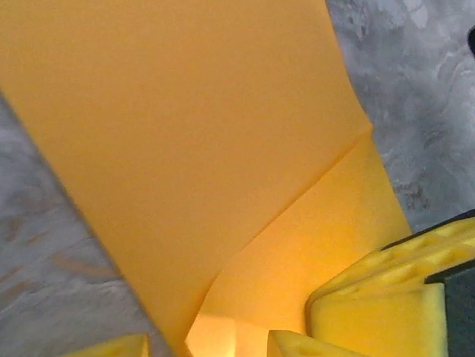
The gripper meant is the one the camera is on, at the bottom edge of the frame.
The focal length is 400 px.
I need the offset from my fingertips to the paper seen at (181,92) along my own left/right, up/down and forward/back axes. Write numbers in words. One centimetre left, five centimetres up, four centimetres forward
